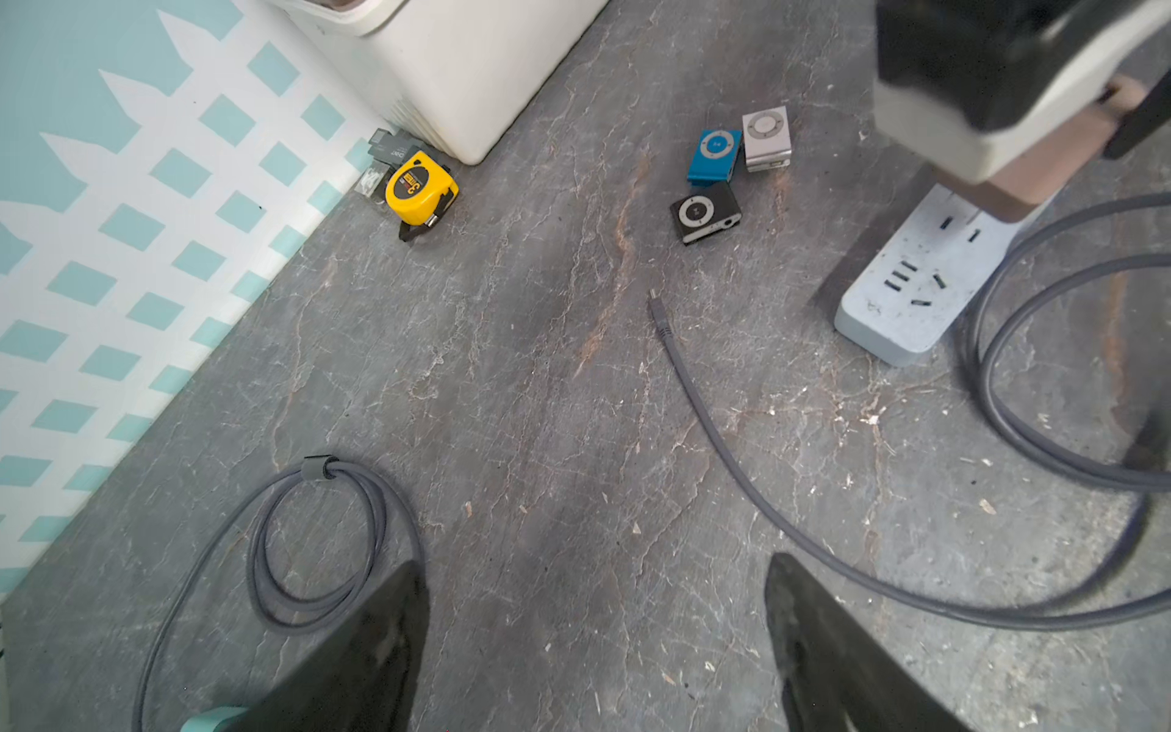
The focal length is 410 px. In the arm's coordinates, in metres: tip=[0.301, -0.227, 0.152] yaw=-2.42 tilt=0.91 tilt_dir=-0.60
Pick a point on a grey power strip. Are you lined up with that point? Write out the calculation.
Grey power strip: pixel (904, 301)
Going straight down, the gripper lands at: (672, 561)
Offset right in the image ≈ 0.126 m
Offset up in the image ≈ 0.112 m
Image right, in the arm's axes = (cos(yaw), sin(yaw)) = (cos(-2.42), sin(-2.42)) = (-0.751, -0.661)
Image up, in the arm's axes = (-sin(yaw), cos(yaw)) = (0.661, -0.751)
Move = offset right × image right + offset up × image up = 0.126 × (-0.751, -0.661) + 0.112 × (0.661, -0.751) = (-0.021, -0.167) m
Goal = tip + move = (0.301, -0.227) + (-0.021, -0.167) = (0.280, -0.394) m
Distance to move = √((-0.021)² + (-0.167)²) = 0.168 m
Lined up (within 0.02 m)? 0.168 ≥ 0.02, so no
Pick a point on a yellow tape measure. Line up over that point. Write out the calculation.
Yellow tape measure: pixel (421, 186)
Going straight down, the gripper lands at: (672, 561)
Offset right in the image ≈ -0.189 m
Offset up in the image ≈ 0.270 m
Image right, in the arm's axes = (cos(yaw), sin(yaw)) = (cos(-2.42), sin(-2.42)) = (-0.751, -0.661)
Image up, in the arm's axes = (-sin(yaw), cos(yaw)) = (0.661, -0.751)
Move = offset right × image right + offset up × image up = -0.189 × (-0.751, -0.661) + 0.270 × (0.661, -0.751) = (0.320, -0.078) m
Goal = tip + move = (0.301, -0.227) + (0.320, -0.078) = (0.621, -0.305) m
Distance to move = √(0.320² + (-0.078)²) = 0.329 m
Lined up before moving (within 0.02 m)? 0.329 ≥ 0.02, so no
